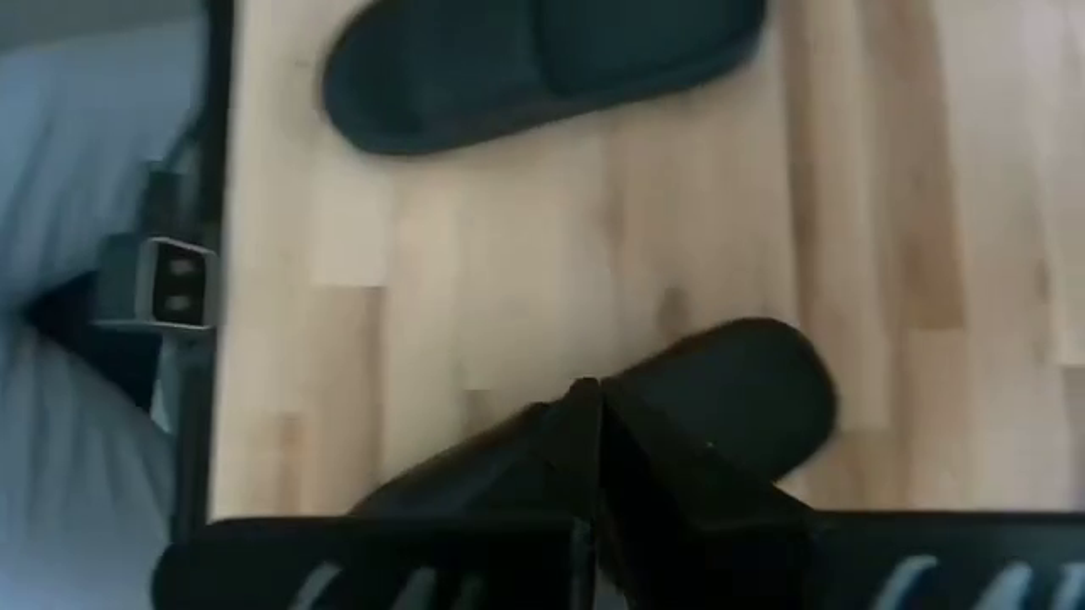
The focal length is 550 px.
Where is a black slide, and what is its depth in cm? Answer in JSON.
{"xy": [453, 73], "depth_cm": 26.2}
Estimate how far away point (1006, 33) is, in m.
0.298
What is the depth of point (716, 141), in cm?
30.0
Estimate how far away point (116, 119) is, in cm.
41.2
